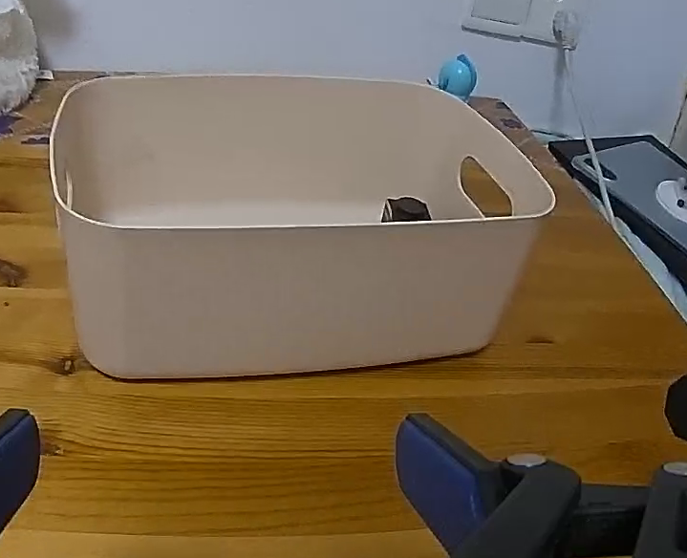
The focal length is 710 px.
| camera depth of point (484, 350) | 482 millimeters. |
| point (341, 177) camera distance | 565 millimeters. |
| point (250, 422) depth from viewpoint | 393 millimeters. |
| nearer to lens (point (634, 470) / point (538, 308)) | Point (634, 470). |
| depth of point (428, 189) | 564 millimeters. |
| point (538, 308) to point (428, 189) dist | 128 millimeters. |
